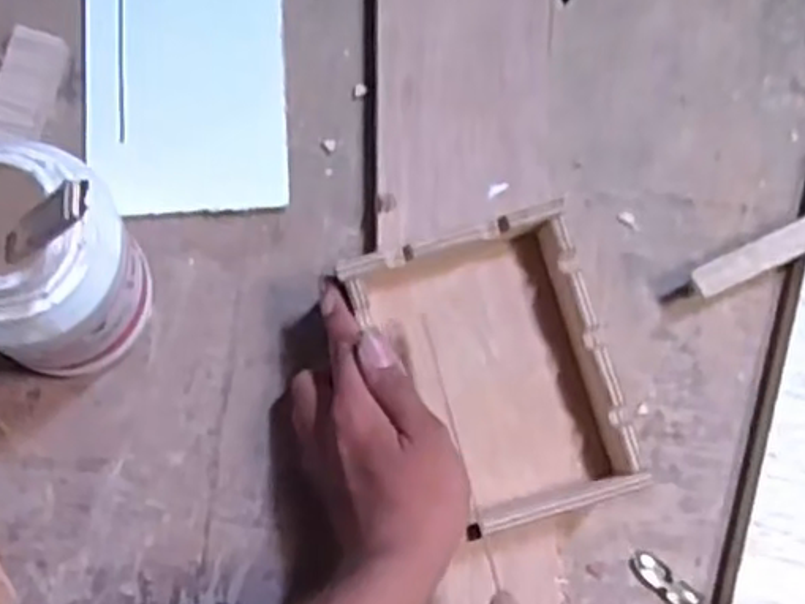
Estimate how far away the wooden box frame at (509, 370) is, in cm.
51.5
